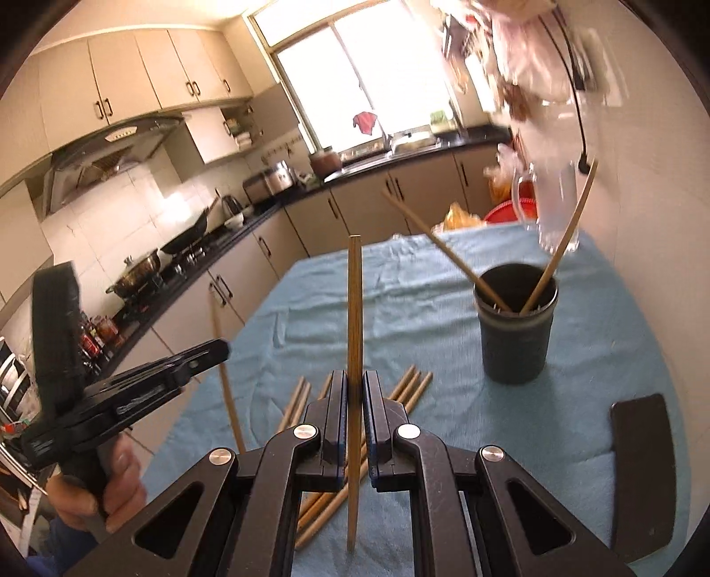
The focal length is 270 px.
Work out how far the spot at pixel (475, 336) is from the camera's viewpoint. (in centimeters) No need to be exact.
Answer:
About 31 cm from the camera.
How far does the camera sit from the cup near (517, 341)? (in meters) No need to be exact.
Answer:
Depth: 0.20 m.
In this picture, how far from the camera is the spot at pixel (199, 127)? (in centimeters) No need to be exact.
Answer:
About 129 cm.
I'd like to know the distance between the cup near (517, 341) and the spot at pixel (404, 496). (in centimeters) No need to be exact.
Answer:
17 cm
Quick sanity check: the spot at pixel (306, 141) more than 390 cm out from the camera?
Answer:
No.
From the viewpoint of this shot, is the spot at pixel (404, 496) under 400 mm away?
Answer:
Yes.
